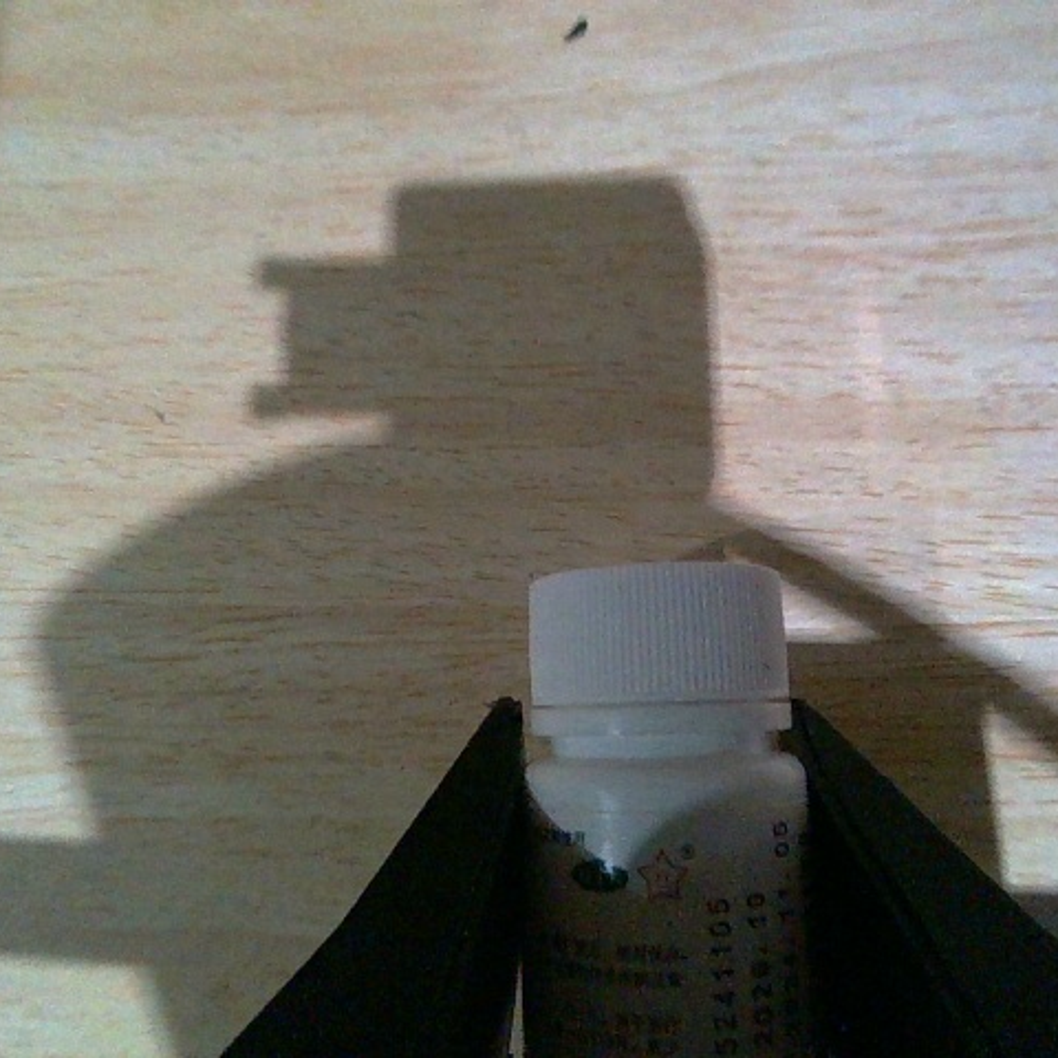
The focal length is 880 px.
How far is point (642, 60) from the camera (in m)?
0.13
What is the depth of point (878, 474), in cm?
11.3
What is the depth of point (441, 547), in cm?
11.9
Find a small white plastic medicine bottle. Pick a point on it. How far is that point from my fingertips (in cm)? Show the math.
Where the fingertips would meet: at (647, 736), depth ≈ 10.0 cm
Small white plastic medicine bottle: at (668, 810), depth ≈ 7.7 cm
Ahead = object depth - fingertip depth = 7.7 - 10.0 = -2.3 cm
Right of the fingertips ≈ 0.0 cm
Down from the fingertips ≈ 0.1 cm
Distance = sqrt(ahead^2 + right^2 + down^2) = sqrt((-2.3)^2 + 0.0^2 + 0.1^2) = 2.3 cm
